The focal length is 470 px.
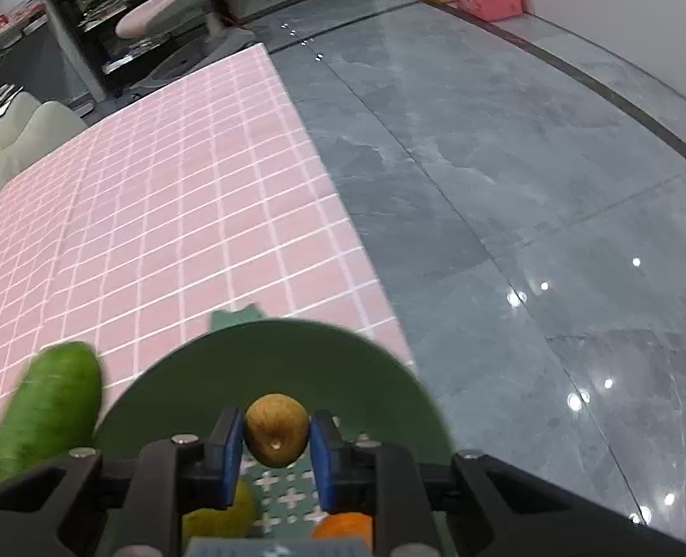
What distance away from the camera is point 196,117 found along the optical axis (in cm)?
65.7

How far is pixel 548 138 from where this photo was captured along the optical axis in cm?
104.5

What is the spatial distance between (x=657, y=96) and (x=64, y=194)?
4.762 feet

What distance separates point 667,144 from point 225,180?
104.8 cm

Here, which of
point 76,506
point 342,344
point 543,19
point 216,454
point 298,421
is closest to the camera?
point 76,506

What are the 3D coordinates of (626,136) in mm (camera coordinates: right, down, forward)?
(711, -355, 980)

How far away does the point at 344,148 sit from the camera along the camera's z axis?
124.4 centimetres

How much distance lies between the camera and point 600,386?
0.643 meters

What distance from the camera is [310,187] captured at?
448 mm

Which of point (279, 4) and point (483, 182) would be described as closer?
point (483, 182)

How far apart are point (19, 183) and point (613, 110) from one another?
142.2cm

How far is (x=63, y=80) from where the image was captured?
86.24 inches

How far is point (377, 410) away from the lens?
23.6 cm

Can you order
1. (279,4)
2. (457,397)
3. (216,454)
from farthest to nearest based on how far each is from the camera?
(279,4)
(457,397)
(216,454)

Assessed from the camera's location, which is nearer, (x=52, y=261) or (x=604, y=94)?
(x=52, y=261)

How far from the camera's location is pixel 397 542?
61mm

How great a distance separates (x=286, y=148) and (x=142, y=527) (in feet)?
1.604

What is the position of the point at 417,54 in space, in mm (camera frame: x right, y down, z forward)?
(281, -789, 1527)

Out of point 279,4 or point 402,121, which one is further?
point 279,4

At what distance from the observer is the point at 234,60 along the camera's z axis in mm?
790

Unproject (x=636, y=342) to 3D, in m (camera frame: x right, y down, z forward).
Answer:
(0.489, 0.094, 0.667)

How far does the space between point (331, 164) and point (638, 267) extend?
0.781m

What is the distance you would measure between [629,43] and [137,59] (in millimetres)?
2326
